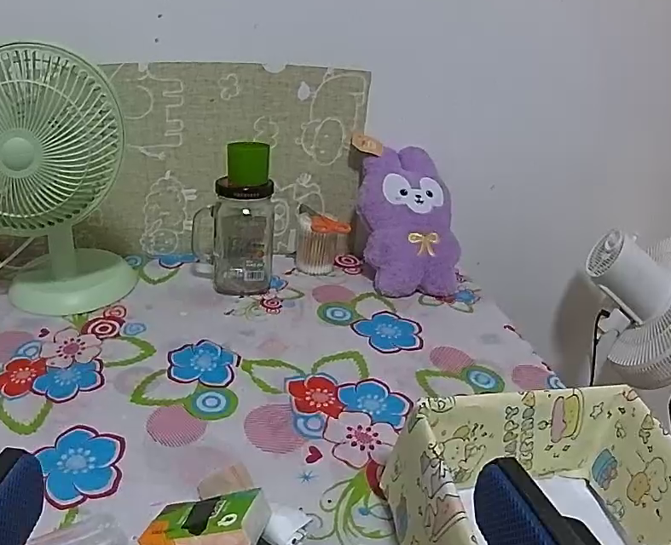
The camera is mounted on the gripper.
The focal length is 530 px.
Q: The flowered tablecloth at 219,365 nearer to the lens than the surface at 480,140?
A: yes
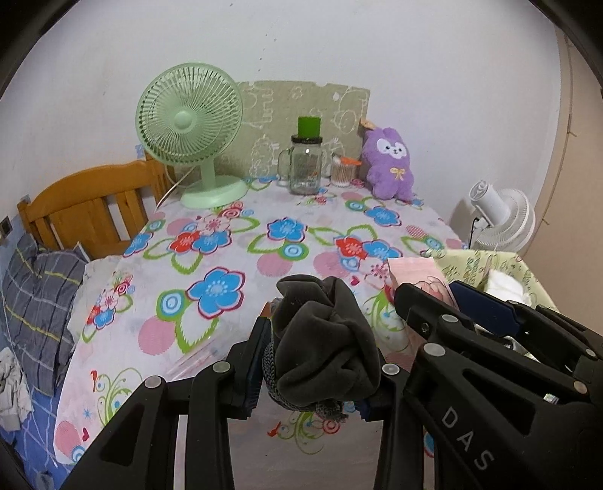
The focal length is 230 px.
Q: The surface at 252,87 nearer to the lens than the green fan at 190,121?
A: no
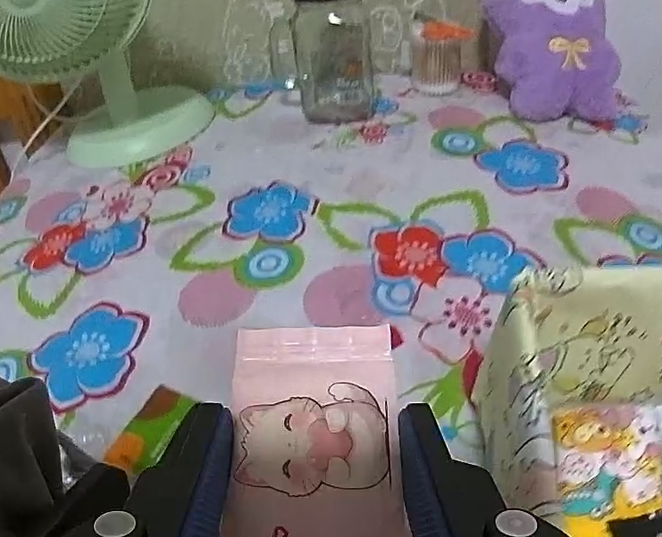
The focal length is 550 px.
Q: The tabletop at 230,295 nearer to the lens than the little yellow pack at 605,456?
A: no
